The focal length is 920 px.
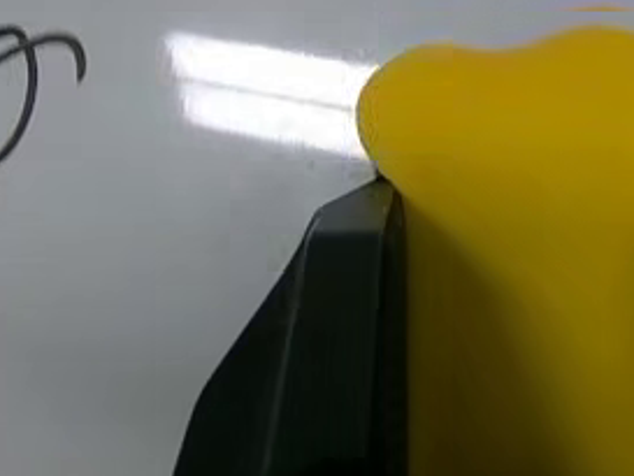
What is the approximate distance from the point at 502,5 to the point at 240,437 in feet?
0.268

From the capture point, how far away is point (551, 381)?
8.9 centimetres

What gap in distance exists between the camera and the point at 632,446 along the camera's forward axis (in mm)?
86

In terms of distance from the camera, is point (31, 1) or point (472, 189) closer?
point (472, 189)

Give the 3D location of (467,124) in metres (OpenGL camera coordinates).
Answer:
(0.016, 0.012, -0.096)

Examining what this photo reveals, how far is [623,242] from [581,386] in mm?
15

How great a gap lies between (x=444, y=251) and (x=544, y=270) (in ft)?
0.034

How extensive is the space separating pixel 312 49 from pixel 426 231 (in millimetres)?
51

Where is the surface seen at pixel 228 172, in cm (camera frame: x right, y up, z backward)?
(-1.3, 1.0, -14.0)

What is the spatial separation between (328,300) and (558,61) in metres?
0.040

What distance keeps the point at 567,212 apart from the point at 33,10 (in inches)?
4.12

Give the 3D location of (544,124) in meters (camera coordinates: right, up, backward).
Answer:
(0.024, 0.012, -0.094)

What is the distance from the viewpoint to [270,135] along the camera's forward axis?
0.138 m

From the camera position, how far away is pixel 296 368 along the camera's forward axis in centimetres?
7.0

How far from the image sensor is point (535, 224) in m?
0.093

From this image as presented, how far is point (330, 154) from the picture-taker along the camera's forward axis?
133 millimetres

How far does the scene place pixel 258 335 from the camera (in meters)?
0.076

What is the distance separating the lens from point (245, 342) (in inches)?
2.96

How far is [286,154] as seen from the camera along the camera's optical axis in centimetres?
13.6
